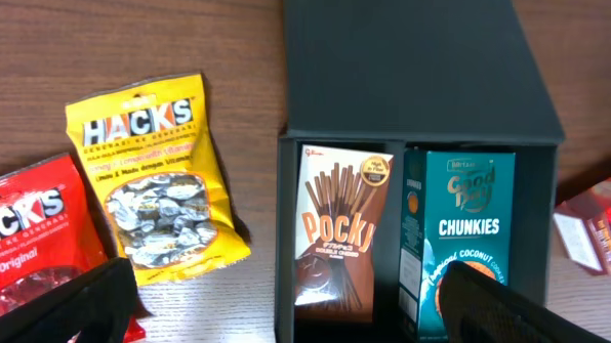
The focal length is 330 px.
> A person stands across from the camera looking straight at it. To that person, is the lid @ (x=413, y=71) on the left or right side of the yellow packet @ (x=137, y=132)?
left
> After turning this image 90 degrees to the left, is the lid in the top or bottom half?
top
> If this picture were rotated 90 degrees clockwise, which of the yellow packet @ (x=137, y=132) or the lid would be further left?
the yellow packet
